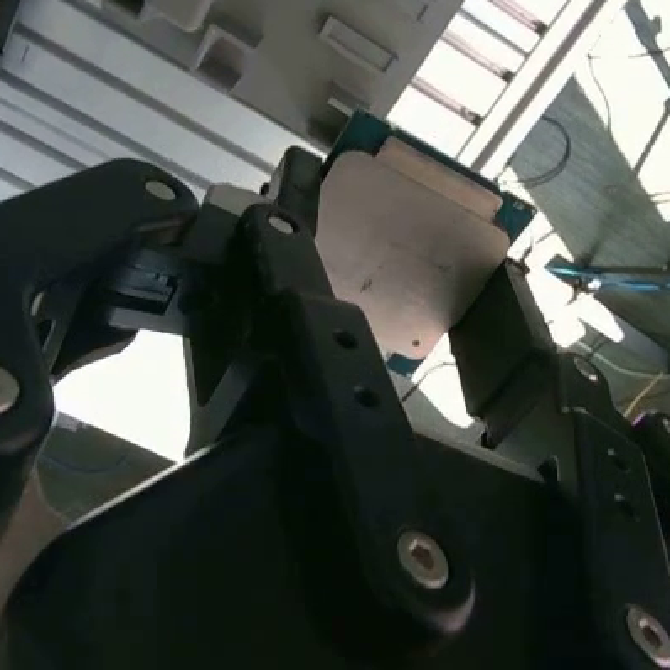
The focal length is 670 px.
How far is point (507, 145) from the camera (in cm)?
52.4
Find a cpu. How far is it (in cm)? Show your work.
Position in the image: (408, 226)
Opposite edges: (320, 194), (478, 293)
Span in the image = sqrt((478 - 320)^2 + (293 - 194)^2) = 186 px
Actual span: about 4.1 cm
Depth = focal length * actual span / span in the image = 670 * 4.1 / 186 = 14.8 cm
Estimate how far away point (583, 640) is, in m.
0.066
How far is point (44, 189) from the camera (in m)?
0.091
